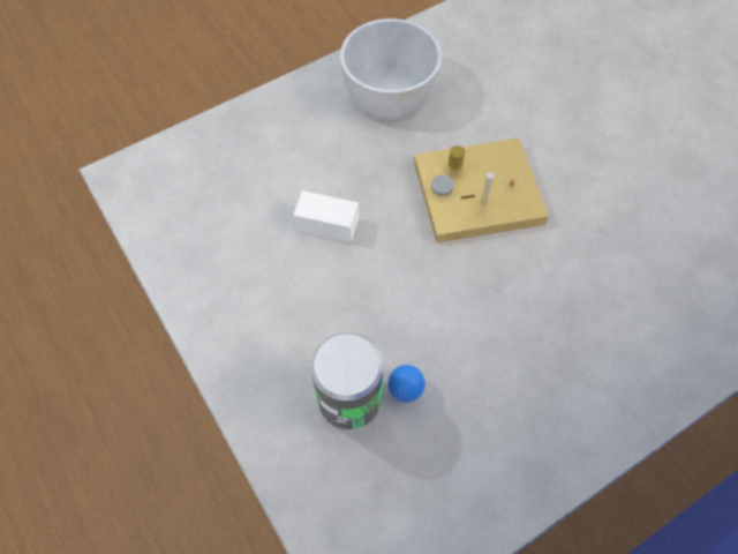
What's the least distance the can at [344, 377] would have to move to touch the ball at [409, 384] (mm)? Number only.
7

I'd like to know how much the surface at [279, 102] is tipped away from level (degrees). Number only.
0

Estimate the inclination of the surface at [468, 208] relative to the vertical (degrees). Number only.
90

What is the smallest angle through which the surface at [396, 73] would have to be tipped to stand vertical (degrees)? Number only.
89

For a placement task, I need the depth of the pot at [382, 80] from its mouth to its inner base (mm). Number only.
73

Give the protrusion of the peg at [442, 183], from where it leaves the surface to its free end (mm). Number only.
8

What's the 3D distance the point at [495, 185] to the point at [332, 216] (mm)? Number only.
222

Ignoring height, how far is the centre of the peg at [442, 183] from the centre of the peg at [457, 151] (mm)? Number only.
44

